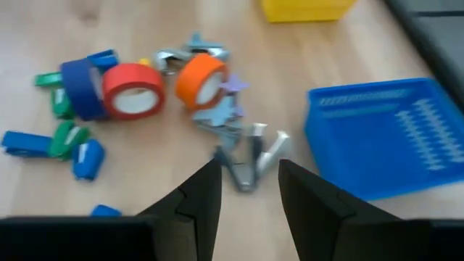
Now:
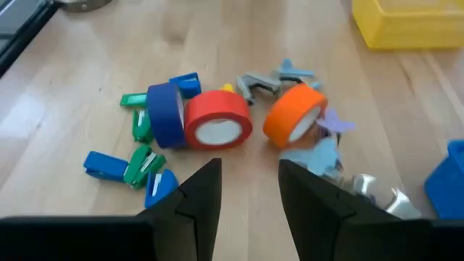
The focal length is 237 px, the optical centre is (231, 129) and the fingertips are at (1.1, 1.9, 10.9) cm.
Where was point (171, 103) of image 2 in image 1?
[85, 77]
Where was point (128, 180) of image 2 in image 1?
[53, 154]
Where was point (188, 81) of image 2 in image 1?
[105, 58]
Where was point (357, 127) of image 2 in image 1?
[254, 86]
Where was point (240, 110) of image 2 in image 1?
[152, 79]
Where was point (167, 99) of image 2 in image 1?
[81, 75]
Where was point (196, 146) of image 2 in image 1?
[118, 116]
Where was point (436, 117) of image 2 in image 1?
[317, 74]
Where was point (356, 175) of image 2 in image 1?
[250, 124]
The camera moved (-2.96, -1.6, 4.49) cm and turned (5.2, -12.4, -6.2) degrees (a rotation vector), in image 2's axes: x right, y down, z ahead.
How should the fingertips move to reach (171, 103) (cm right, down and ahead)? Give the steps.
Same point in image 1: (85, 77)
Lens distortion: small
With the camera's turn undone = (85, 77) rotated by (-5.2, 12.4, 6.2) degrees = (154, 92)
Shift in x = 154 - 171 = -17 px
Pixels from centre = 154 - 231 = -77 px
Depth = (focal length * move right - pixels from centre * move ahead) / shift = (237 * (-2.96) - (-77) * 4.49) / (-17) = (-701.52 - (-345.73)) / (-17) = -355.79 / (-17) = 20.9 cm
Right of the camera = (x - centre x) * depth / focal length = (171 - 231) * 20.9 / 237 = -5.3 cm
Down from the camera = (y - centre y) * depth / focal length = (103 - 129) * 20.9 / 237 = -2.3 cm
From the fingertips = (right, down, depth) - fingertips = (-5.3, -2.3, 20.9) - (1.1, 1.9, 10.9) = (-6.4, -4.2, 10.0) cm
Is that point where the fingertips would close? no
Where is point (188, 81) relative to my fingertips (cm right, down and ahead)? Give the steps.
Same point in image 1: (105, 58)
Lens distortion: small, but there's too little parallax to triangulate reliably
Estimated depth ~ 26.7 cm
Right of the camera = (x - centre x) * depth / focal length = (188 - 231) * 26.7 / 237 = -4.8 cm
Down from the camera = (y - centre y) * depth / focal length = (81 - 129) * 26.7 / 237 = -5.4 cm
From the fingertips = (right, down, depth) - fingertips = (-4.8, -5.4, 26.7) - (1.1, 1.9, 10.9) = (-5.9, -7.3, 15.8) cm
Is that point where the fingertips would close? no
